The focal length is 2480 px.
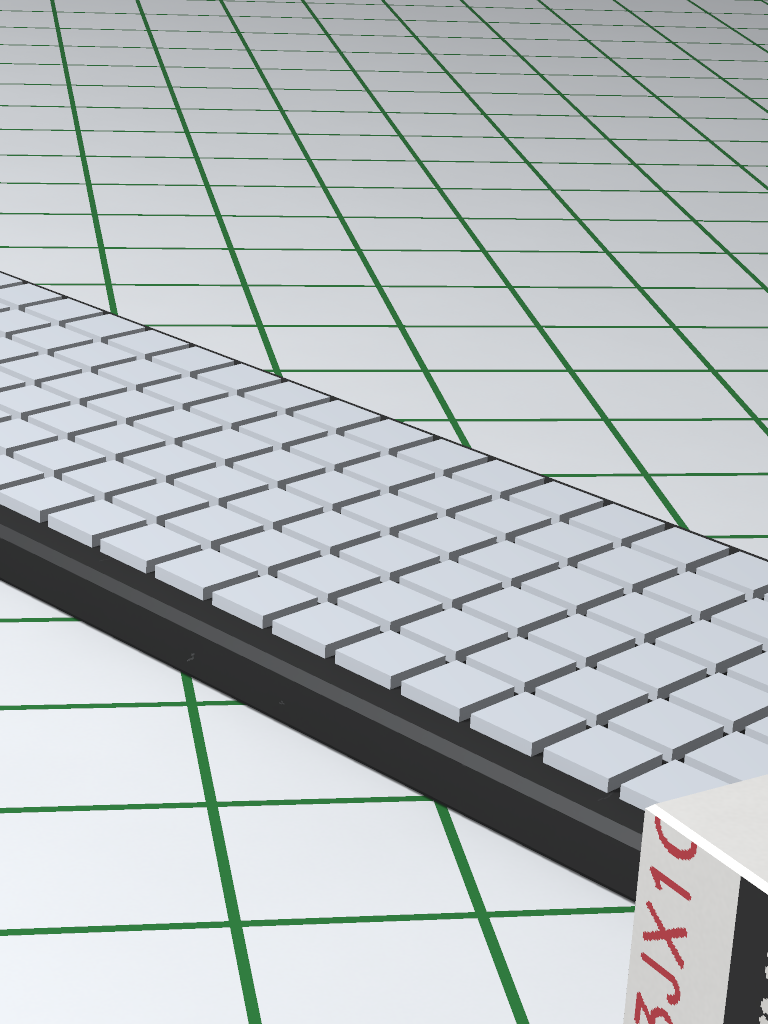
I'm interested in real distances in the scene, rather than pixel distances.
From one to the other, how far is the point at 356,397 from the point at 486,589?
0.179m

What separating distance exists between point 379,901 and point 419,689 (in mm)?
57

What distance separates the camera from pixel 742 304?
821 millimetres

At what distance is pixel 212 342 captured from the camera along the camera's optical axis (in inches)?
29.60

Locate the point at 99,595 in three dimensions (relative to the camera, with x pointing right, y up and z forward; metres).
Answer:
(-0.063, -0.018, 0.544)

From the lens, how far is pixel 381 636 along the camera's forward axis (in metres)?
0.514

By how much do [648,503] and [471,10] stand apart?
2.387 ft

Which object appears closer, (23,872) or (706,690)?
(23,872)

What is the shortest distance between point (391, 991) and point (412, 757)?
7.2 cm

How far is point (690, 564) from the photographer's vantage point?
56.2 cm

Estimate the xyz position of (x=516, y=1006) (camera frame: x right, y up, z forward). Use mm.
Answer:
(22, -83, 417)

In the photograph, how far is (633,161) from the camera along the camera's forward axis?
3.308 feet

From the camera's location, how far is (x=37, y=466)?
1.966 ft

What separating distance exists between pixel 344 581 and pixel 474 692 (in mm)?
60

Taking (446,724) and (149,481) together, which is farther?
(149,481)

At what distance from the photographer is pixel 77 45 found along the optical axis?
1.174 metres

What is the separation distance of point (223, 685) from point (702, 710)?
0.101m

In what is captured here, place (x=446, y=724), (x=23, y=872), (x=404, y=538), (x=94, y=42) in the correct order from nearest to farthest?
1. (x=23, y=872)
2. (x=446, y=724)
3. (x=404, y=538)
4. (x=94, y=42)

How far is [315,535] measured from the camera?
564 mm

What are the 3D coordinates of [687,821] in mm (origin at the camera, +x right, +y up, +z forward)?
(37, -38, 301)

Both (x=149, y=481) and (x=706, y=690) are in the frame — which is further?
(x=149, y=481)

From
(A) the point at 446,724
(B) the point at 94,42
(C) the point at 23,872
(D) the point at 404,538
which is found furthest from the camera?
(B) the point at 94,42

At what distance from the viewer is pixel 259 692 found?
20.16 inches
